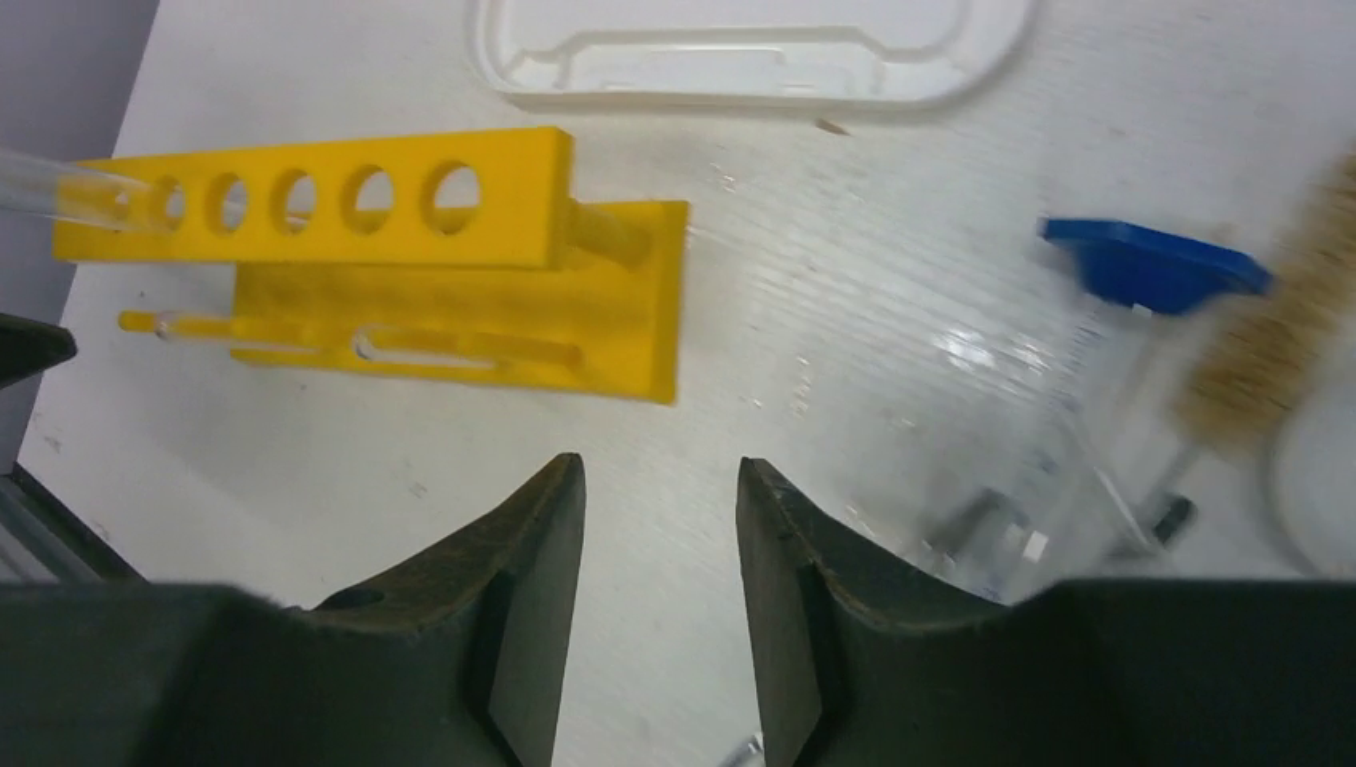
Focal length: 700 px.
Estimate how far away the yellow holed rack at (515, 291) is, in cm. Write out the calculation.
Real span ≈ 20.4 cm
Edges: (126, 219), (680, 272)
Span in pixels = √((680 - 126)² + (272 - 219)²) = 557 px
Distance from the camera = focal length · real span / span in pixels = 700 · 20.4 / 557 = 25.6 cm
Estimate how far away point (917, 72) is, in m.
0.23
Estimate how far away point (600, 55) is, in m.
0.28
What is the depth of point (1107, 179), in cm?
21.7
